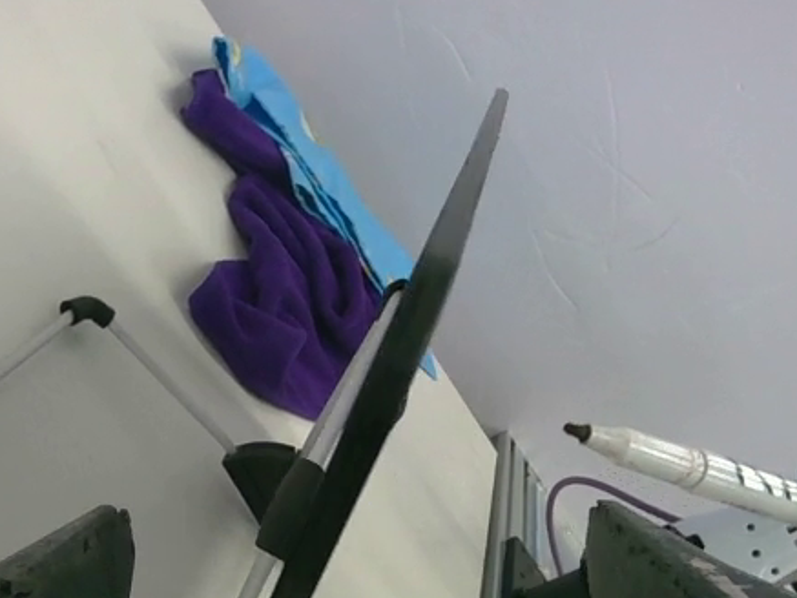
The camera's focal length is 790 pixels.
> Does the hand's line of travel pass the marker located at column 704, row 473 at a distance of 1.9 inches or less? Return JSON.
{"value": false}
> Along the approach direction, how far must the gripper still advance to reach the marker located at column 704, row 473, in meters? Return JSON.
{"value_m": 0.017}
